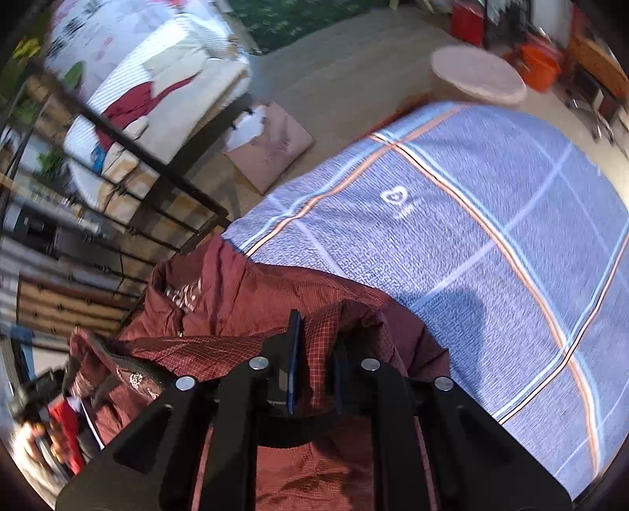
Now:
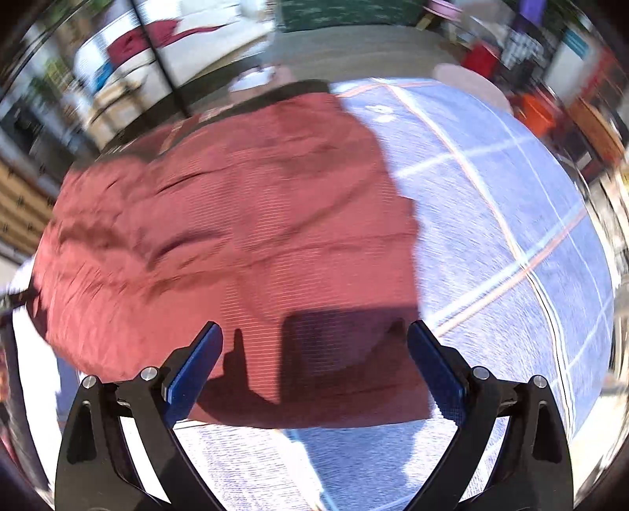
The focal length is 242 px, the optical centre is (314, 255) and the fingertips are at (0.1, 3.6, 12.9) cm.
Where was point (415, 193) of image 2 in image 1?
[454, 317]
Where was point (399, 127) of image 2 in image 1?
[427, 221]
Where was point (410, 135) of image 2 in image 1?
[441, 229]
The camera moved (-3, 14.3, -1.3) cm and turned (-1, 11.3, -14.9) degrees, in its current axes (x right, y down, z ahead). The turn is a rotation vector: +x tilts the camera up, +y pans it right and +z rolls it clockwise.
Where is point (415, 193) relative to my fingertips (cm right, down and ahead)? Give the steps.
Same point in image 1: (454, 317)
Lens distortion: too large to triangulate
Depth ≈ 22.3 cm
Right of the camera ≈ 10.2 cm
Down from the camera ≈ -6.3 cm
From the fingertips = (right, down, depth) − fingertips = (10.2, -6.3, 22.3) − (0.1, 3.6, 12.9) = (10.1, -9.9, 9.4) cm
If I closed now, would that point be between the fingertips? no
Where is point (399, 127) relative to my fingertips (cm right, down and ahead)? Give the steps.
Same point in image 1: (427, 221)
Lens distortion: too large to triangulate
Depth ≈ 25.8 cm
Right of the camera ≈ 10.6 cm
Down from the camera ≈ -16.0 cm
From the fingertips = (right, down, depth) − fingertips = (10.6, -16.0, 25.8) − (0.1, 3.6, 12.9) = (10.5, -19.6, 12.9) cm
If I closed now, would that point be between the fingertips? no
